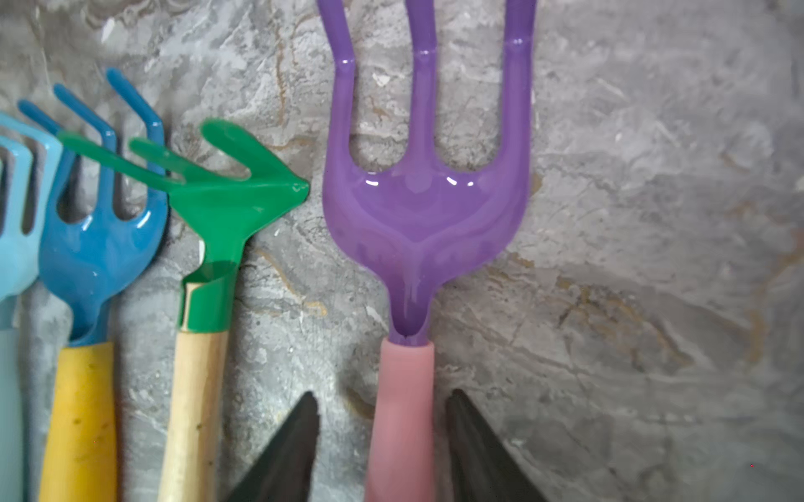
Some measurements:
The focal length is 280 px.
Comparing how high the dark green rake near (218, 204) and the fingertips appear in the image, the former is higher.
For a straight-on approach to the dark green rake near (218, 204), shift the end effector 73 mm left and 49 mm up.
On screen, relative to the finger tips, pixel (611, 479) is lower.
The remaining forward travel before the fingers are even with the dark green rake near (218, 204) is 53 mm.
